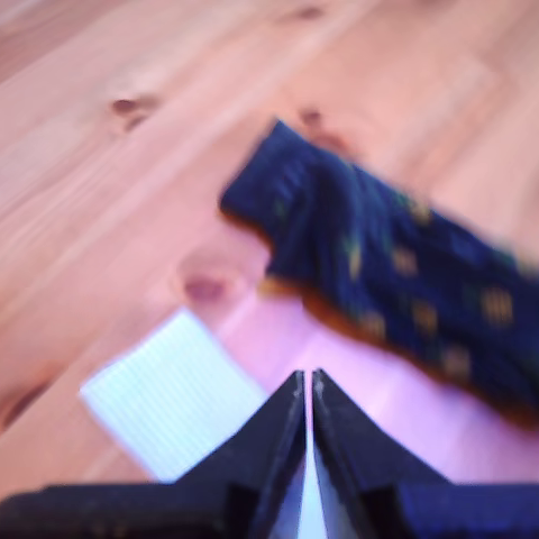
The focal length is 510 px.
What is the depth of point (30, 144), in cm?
32.8
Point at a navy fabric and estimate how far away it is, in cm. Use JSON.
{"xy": [480, 313], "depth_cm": 27.0}
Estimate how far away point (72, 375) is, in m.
0.269
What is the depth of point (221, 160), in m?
0.334
